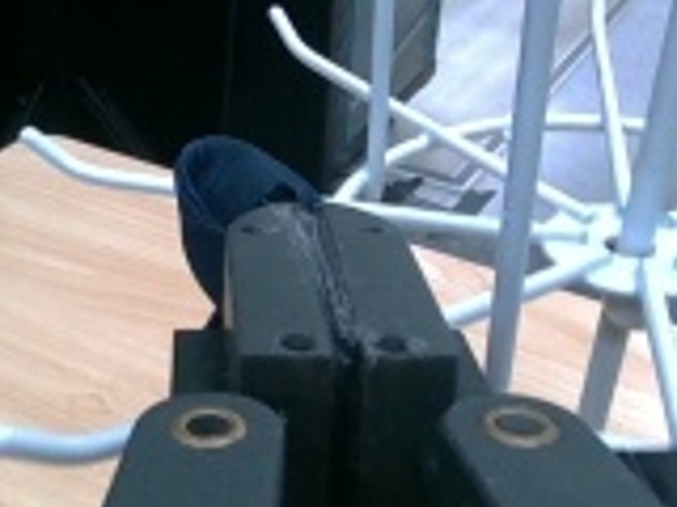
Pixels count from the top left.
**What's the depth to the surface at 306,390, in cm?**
8.2 cm

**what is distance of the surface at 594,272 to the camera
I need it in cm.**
15.0 cm

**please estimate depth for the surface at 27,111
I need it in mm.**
1513 mm

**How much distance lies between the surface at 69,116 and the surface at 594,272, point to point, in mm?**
1443 mm

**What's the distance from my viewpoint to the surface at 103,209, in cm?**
53.1 cm

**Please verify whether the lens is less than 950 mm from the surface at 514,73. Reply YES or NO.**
NO

